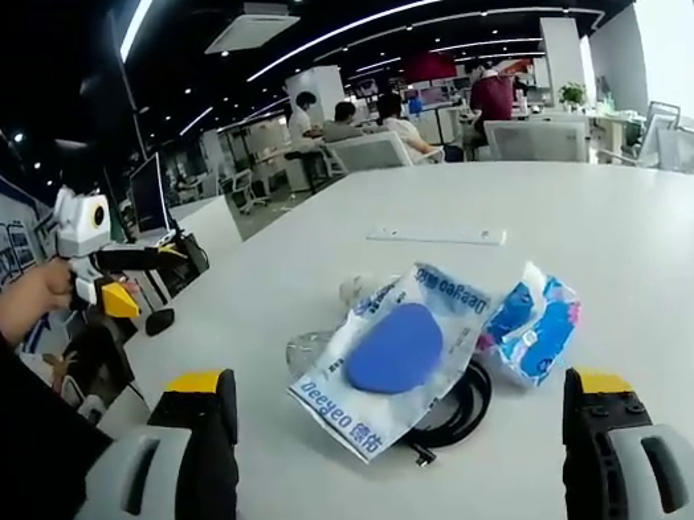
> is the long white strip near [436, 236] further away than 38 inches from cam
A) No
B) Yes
A)
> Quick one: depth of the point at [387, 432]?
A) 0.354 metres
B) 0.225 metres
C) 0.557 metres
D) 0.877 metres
B)
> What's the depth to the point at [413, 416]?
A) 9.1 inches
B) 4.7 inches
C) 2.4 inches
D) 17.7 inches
A)
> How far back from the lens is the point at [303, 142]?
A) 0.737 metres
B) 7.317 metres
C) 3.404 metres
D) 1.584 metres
C)
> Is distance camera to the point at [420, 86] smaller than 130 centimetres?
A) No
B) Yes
A)
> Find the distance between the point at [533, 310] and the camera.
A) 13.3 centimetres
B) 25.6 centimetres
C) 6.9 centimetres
B)
